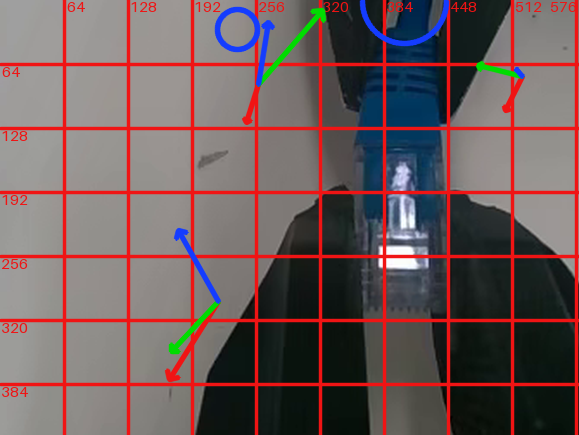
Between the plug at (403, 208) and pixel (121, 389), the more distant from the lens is pixel (121, 389).
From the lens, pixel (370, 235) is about 9 cm away.
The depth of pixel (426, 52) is 9 cm.
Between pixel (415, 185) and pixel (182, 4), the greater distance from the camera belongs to pixel (182, 4).
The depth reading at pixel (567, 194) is 12 cm.
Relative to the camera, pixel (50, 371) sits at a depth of 13 cm.
